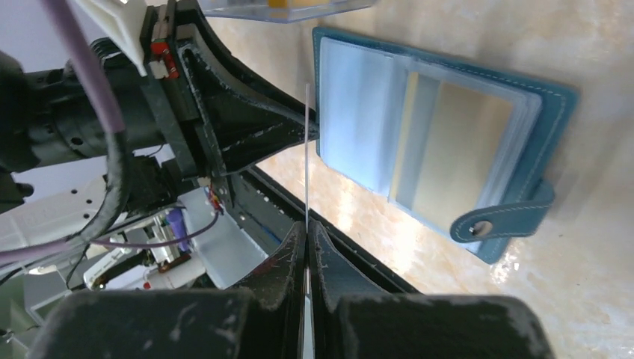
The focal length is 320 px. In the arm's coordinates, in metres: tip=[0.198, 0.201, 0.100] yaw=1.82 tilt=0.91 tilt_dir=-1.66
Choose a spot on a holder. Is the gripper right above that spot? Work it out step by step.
Holder: pixel (359, 112)
Where the gripper would land: (424, 162)
Error right in the image ≈ -0.049 m
Error up in the image ≈ 0.019 m
Image right, in the arm's axes = (cos(yaw), sin(yaw)) = (cos(1.82), sin(1.82)) = (-0.247, 0.969)
Image up, in the arm's axes = (-sin(yaw), cos(yaw)) = (-0.969, -0.247)
Move = error right × image right + error up × image up = -0.049 × (-0.247, 0.969) + 0.019 × (-0.969, -0.247) = (-0.006, -0.052) m
New position = tip + move = (0.198, 0.201) + (-0.006, -0.052) = (0.192, 0.149) m
Length of the move = √((-0.006)² + (-0.052)²) = 0.052 m
Lined up (within 0.02 m)? 0.052 ≥ 0.02, so no
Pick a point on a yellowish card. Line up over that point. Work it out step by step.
Yellowish card: pixel (467, 153)
Where the gripper would land: (424, 162)
Error right in the image ≈ 0.024 m
Error up in the image ≈ 0.017 m
Image right, in the arm's axes = (cos(yaw), sin(yaw)) = (cos(1.82), sin(1.82)) = (-0.247, 0.969)
Image up, in the arm's axes = (-sin(yaw), cos(yaw)) = (-0.969, -0.247)
Move = error right × image right + error up × image up = 0.024 × (-0.247, 0.969) + 0.017 × (-0.969, -0.247) = (-0.022, 0.019) m
New position = tip + move = (0.198, 0.201) + (-0.022, 0.019) = (0.176, 0.220) m
Length of the move = √((-0.022)² + 0.019²) = 0.029 m
Already lined up (within 0.02 m)? 0.029 ≥ 0.02, so no
